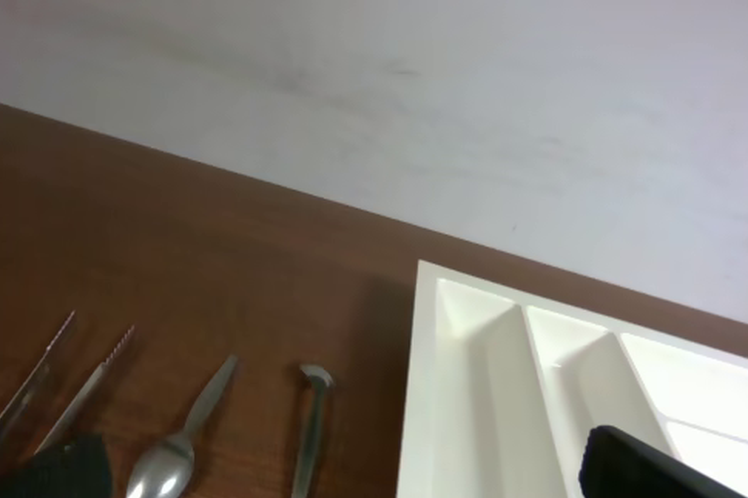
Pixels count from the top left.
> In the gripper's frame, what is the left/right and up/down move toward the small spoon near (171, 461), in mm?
left: 93 and down: 129
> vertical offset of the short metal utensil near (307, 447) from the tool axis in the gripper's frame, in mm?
down: 153
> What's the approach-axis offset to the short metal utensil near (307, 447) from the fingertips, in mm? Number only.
156
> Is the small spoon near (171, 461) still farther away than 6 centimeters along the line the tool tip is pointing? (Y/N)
Y.
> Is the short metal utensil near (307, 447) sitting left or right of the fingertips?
left
